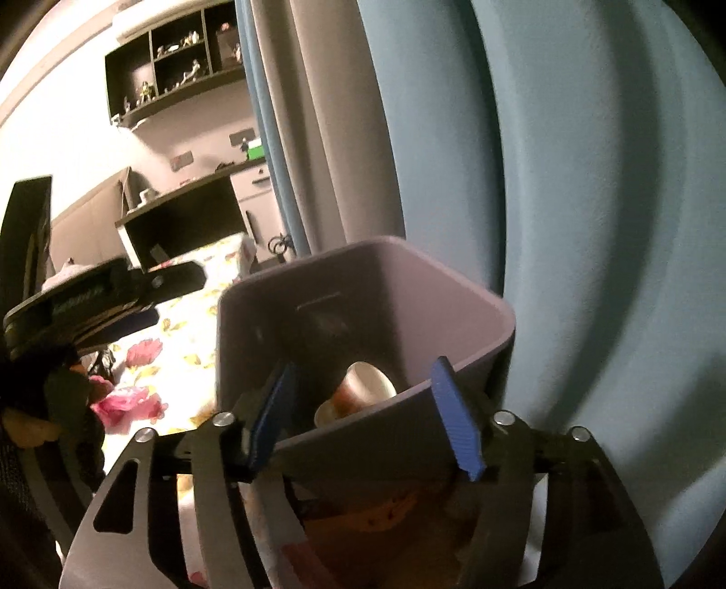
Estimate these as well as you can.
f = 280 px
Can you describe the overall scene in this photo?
A gripper is in front of a dark, open-topped bin with a paper cup lying inside it, next to long curtains. Behind it are a bed with a floral cover, a desk or cabinet, and a dark wall shelf holding small figures. Part of another dark device and a hand can be seen at the left edge.

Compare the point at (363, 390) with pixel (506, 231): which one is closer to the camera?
pixel (506, 231)

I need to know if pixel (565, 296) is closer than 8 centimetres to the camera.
no

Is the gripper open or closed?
It is open.

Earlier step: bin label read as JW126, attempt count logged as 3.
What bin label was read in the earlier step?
The bin label was read as JW126.

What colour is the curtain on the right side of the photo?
The curtain on the right is light blue.

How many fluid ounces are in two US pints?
32 fluid ounces

